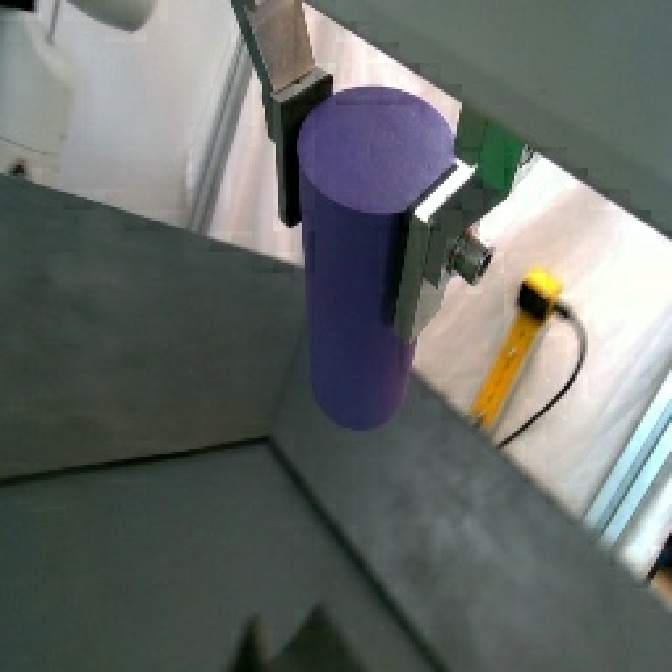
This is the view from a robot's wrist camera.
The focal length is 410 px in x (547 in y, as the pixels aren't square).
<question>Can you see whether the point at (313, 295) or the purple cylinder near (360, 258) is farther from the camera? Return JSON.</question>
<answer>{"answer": "point at (313, 295)"}</answer>
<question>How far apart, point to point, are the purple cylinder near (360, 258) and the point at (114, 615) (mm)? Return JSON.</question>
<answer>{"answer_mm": 309}</answer>
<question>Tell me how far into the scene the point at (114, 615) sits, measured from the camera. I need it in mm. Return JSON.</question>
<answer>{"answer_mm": 311}</answer>
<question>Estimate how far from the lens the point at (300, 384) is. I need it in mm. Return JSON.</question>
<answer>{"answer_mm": 614}</answer>
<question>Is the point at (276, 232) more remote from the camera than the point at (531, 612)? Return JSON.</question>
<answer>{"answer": true}</answer>
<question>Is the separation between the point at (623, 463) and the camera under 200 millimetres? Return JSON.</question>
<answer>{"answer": false}</answer>
